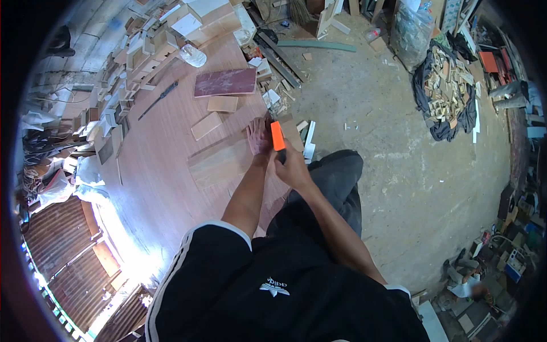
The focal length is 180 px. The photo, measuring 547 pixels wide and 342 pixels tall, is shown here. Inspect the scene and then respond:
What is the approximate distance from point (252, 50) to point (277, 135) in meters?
0.958

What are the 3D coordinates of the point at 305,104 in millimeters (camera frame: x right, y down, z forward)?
(169, -560, 1261)

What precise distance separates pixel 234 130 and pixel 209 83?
0.215 m

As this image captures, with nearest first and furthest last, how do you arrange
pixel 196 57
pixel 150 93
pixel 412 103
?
pixel 196 57 → pixel 150 93 → pixel 412 103

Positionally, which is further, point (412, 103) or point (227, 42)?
point (412, 103)

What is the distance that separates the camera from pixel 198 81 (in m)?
0.538

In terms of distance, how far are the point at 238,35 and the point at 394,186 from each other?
160.8 cm

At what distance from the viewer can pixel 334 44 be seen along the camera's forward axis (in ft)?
3.598

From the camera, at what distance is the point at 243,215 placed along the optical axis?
30.5 centimetres

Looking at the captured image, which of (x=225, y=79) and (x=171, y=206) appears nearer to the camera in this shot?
(x=225, y=79)

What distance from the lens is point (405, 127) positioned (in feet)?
4.031

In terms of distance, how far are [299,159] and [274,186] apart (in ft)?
0.818

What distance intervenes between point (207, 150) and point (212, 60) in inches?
14.22

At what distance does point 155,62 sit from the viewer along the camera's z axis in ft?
1.442

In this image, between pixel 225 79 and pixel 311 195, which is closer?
pixel 311 195

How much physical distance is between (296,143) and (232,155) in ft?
0.751

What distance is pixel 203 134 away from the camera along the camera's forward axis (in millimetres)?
598

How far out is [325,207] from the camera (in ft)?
1.274

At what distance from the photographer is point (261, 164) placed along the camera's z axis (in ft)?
1.657

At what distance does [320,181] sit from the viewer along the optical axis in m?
0.541

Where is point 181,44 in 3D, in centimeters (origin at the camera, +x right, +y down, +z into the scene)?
(-42.3, -55.2, 47.6)

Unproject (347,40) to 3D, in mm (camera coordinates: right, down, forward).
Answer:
(533, -1132, 1058)

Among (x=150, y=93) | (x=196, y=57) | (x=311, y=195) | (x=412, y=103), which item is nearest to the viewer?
(x=311, y=195)
